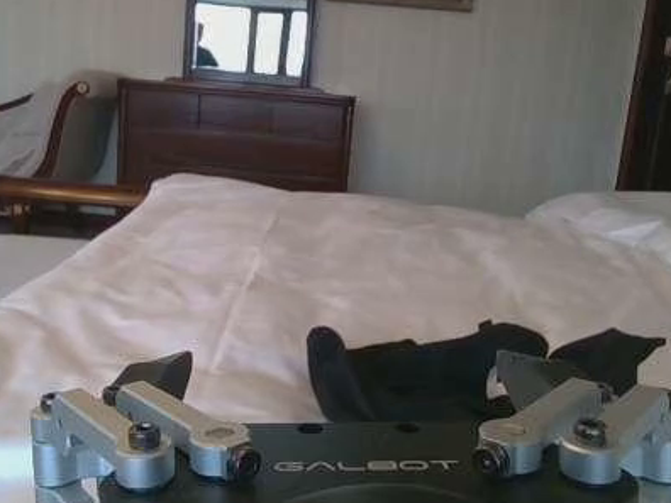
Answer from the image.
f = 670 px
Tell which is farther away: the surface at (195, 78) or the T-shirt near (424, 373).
the surface at (195, 78)
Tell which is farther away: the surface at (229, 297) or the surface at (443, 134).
the surface at (443, 134)
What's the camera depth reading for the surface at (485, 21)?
3.64 meters
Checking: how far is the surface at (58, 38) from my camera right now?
3.56 meters
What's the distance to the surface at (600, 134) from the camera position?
3.81 meters
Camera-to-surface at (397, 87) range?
3.71 meters
